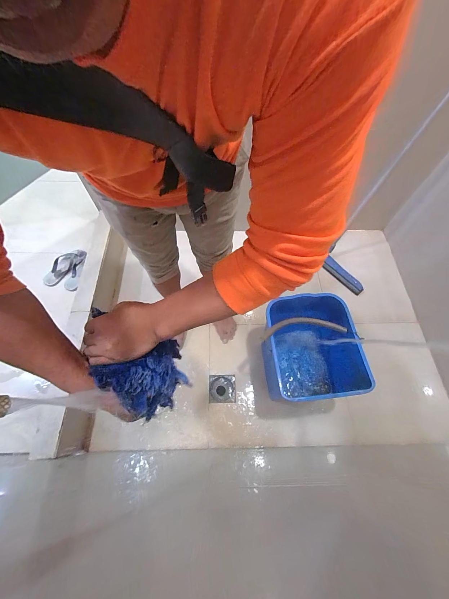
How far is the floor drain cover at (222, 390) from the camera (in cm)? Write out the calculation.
Edge pixels: (221, 374), (221, 403)
Physical size ≈ 12.8 cm
Apparent size = 403 - 374 = 29 px
Focal length ≈ 240 px
Distance from the camera = focal length × physical size / apparent size = 240 × 12.8 / 29 = 105.9 cm
